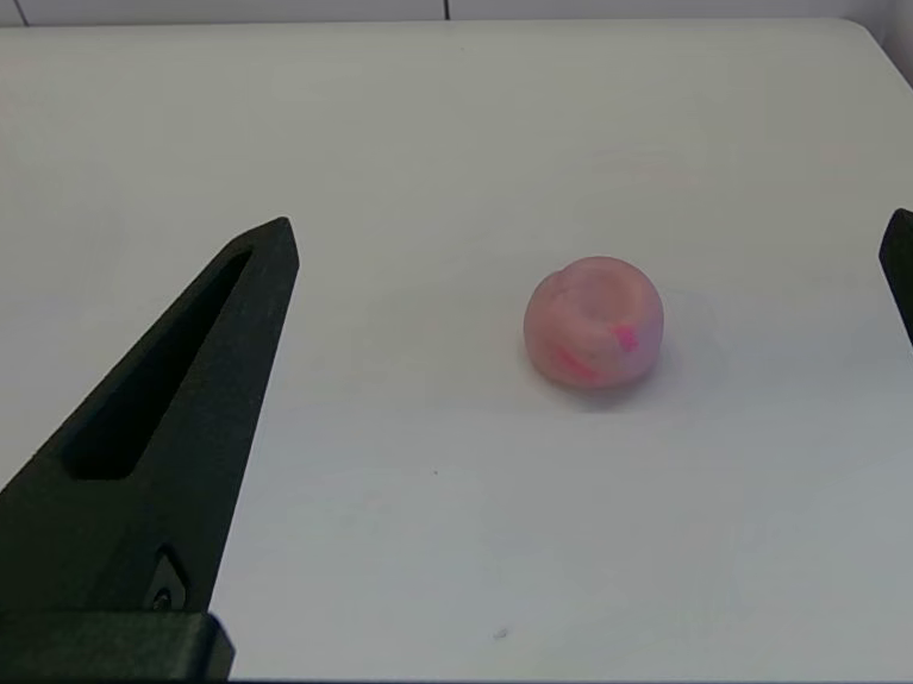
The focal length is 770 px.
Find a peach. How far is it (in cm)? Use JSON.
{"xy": [594, 320], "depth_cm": 33.9}
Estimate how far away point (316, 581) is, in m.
0.301
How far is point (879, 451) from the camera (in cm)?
33.5
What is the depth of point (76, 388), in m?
0.384
